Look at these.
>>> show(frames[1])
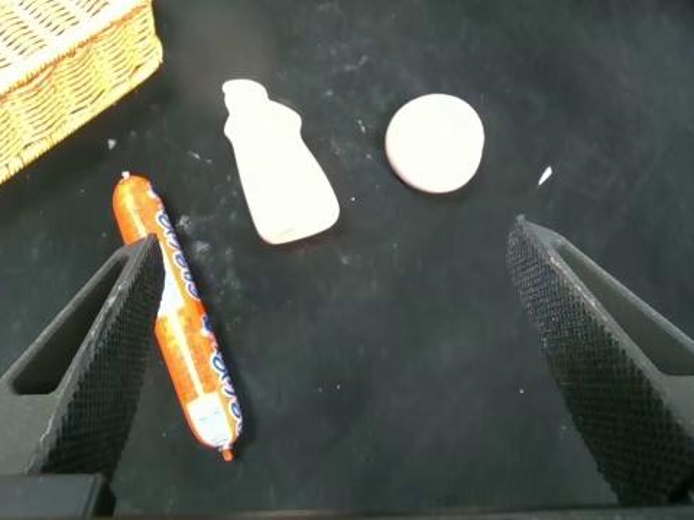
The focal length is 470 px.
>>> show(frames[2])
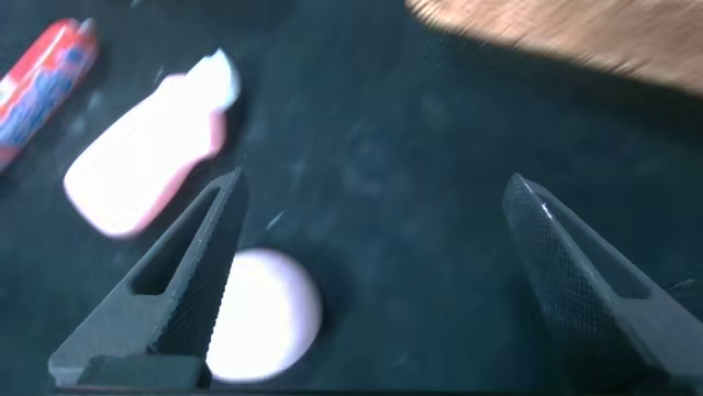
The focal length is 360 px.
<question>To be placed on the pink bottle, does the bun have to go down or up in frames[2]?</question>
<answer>up</answer>
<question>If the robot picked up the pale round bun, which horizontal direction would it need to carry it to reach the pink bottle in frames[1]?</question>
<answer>left</answer>
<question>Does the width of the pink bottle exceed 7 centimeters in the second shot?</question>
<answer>nope</answer>
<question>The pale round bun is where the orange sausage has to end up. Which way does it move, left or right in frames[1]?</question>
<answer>right</answer>
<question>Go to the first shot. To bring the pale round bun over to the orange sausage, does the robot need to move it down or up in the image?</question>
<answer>down</answer>
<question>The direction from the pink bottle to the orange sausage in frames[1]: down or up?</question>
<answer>down</answer>
